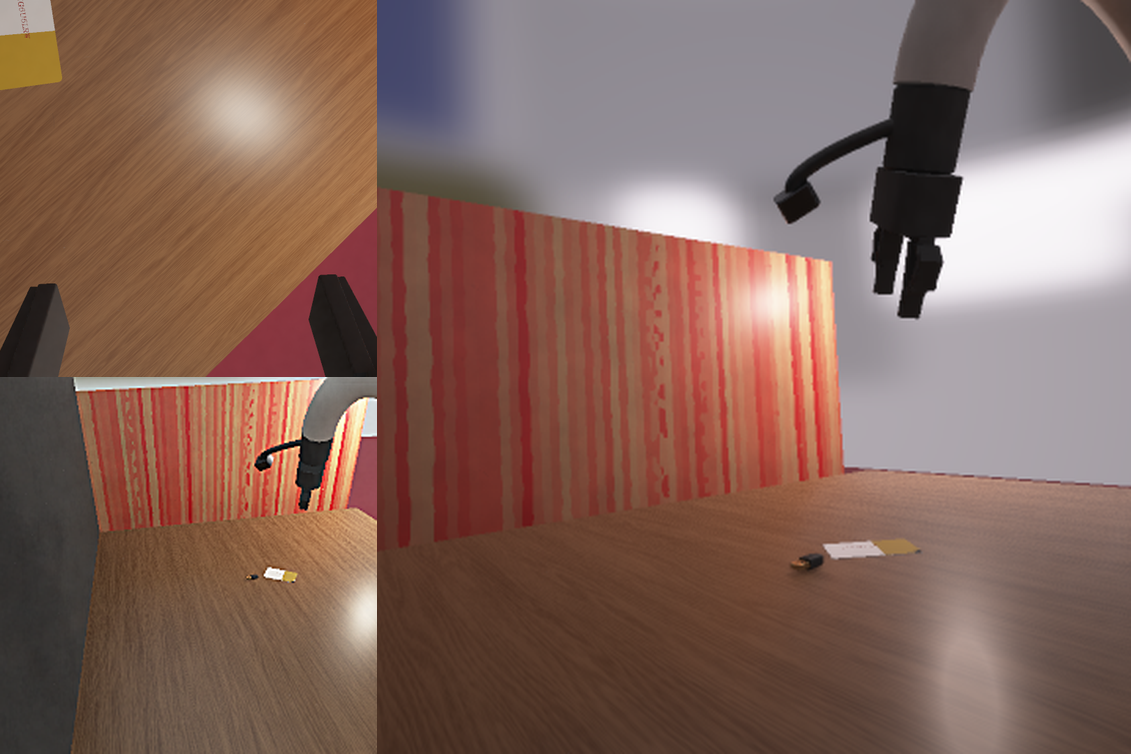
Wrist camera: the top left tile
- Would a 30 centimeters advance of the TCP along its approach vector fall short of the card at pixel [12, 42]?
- Nope.
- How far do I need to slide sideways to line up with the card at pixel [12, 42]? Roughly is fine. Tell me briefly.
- Maybe 11 centimeters to the left.
